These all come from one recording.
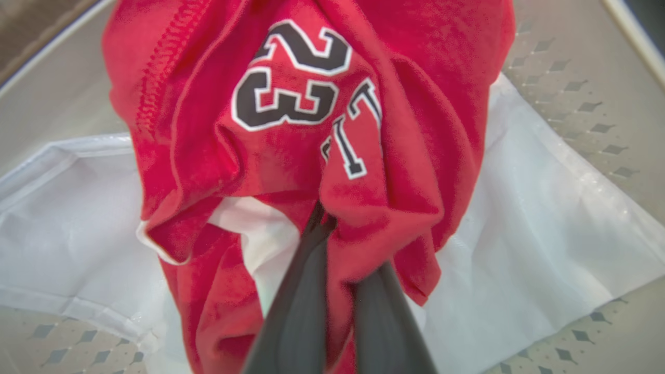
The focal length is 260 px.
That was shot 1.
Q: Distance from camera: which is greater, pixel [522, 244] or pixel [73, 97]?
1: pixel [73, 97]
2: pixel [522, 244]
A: 2
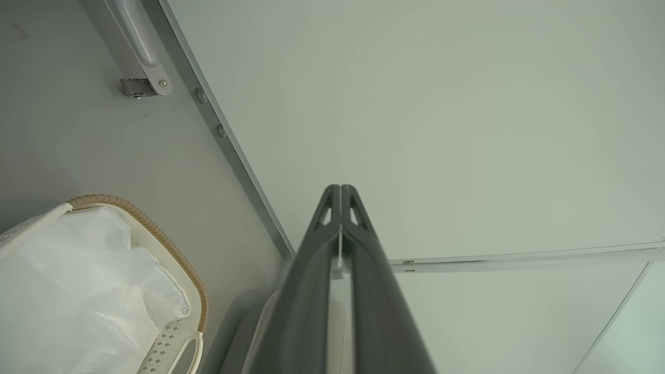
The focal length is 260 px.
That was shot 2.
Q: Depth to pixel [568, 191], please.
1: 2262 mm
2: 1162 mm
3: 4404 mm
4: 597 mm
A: 4
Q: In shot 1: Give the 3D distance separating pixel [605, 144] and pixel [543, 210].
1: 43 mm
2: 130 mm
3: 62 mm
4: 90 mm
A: 1
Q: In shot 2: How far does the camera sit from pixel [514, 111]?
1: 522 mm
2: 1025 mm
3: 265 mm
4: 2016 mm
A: 1
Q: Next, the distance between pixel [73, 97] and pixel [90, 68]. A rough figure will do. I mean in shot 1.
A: 13 mm
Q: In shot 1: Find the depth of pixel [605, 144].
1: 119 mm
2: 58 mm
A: 1
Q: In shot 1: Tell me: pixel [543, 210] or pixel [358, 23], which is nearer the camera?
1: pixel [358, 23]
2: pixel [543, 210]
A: 1
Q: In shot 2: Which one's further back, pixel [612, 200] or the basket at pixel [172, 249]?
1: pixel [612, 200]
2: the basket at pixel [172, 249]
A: 1
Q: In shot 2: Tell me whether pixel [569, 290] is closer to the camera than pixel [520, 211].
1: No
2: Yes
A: 1
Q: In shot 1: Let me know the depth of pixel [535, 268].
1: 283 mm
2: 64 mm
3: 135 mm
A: 3
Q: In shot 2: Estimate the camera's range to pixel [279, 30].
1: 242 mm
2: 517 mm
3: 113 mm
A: 2
